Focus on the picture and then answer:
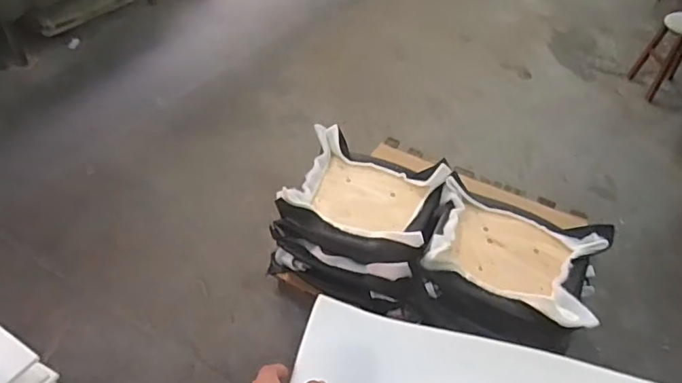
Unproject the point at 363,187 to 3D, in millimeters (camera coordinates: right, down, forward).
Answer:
(79, -13, 1887)

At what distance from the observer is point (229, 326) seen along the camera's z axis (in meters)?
1.900

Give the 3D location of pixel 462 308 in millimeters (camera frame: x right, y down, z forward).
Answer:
(377, 362, 1633)

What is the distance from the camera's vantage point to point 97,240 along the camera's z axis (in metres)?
2.131

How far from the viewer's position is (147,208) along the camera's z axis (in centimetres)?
223.7

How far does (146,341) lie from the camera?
5.999 ft

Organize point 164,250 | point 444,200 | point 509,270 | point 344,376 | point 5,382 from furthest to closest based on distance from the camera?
point 164,250 > point 444,200 > point 509,270 > point 5,382 > point 344,376

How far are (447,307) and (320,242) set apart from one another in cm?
46.1

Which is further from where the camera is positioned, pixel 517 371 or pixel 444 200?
pixel 444 200

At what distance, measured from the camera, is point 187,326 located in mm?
1876

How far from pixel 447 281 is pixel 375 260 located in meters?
0.238

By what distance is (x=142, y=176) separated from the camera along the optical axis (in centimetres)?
236.3

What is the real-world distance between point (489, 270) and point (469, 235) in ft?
0.459

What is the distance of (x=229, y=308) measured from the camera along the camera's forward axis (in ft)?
6.386

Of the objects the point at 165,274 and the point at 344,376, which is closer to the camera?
the point at 344,376

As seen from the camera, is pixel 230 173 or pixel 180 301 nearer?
pixel 180 301

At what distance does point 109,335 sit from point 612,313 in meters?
1.875

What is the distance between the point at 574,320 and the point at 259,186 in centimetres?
141.6

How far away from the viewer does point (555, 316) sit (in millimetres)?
1481

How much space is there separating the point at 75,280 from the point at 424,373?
5.834 ft

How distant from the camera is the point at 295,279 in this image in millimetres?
1924

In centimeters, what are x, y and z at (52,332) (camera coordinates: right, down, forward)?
(-99.9, 48.8, 183.0)

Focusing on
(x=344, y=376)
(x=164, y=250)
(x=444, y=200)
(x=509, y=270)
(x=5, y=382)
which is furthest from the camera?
(x=164, y=250)
